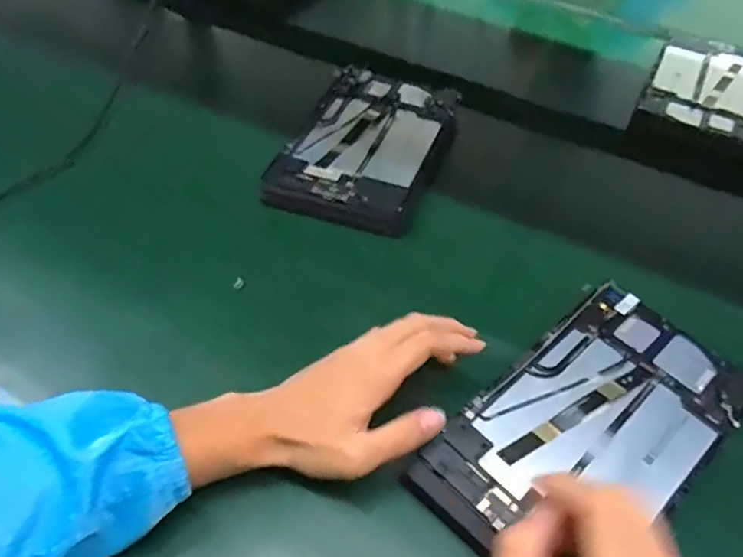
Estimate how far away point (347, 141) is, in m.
0.618
